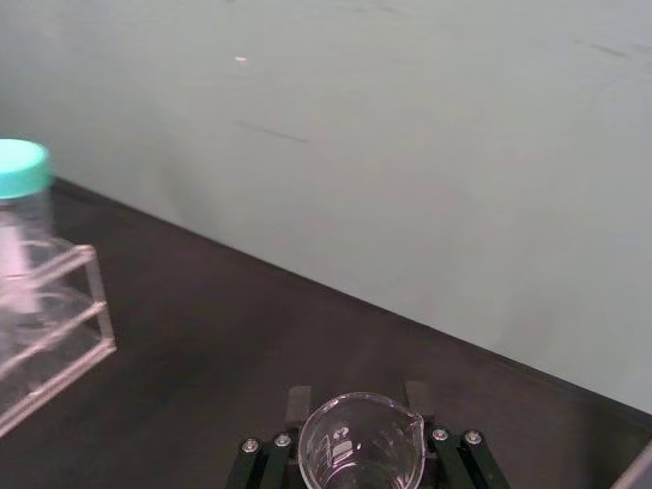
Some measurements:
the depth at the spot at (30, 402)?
24.6 cm
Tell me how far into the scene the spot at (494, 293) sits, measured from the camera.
61.5 cm
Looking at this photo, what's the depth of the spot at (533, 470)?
24.6 cm
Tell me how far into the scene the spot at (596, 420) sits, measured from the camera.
26.9 cm
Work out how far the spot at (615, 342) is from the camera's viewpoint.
57.0 cm
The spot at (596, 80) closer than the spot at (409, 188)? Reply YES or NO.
YES
